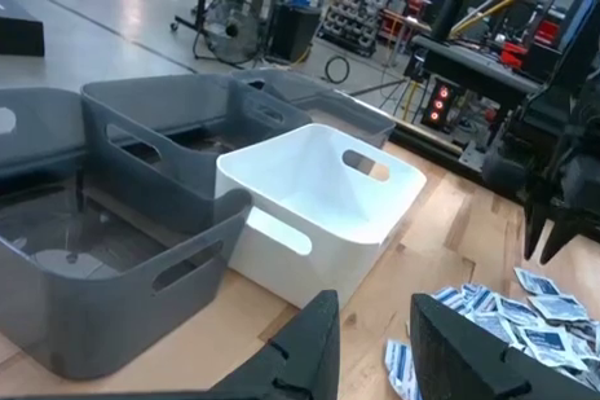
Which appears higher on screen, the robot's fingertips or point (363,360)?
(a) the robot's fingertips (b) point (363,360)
(a) the robot's fingertips
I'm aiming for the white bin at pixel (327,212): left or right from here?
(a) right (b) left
(b) left
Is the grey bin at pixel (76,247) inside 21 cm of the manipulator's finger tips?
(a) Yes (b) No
(b) No
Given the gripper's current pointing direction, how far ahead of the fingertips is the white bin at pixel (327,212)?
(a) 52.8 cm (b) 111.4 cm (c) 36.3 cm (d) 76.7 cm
(c) 36.3 cm
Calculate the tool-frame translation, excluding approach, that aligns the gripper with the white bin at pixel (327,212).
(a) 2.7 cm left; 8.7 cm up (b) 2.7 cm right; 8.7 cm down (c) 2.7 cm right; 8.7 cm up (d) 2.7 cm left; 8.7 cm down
(d) 2.7 cm left; 8.7 cm down
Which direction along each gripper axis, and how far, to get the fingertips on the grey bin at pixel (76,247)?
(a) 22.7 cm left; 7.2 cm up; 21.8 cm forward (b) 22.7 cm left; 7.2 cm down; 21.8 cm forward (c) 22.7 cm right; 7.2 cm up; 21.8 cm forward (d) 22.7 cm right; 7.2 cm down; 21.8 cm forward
(b) 22.7 cm left; 7.2 cm down; 21.8 cm forward
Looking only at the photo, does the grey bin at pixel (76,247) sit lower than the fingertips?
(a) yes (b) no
(b) no
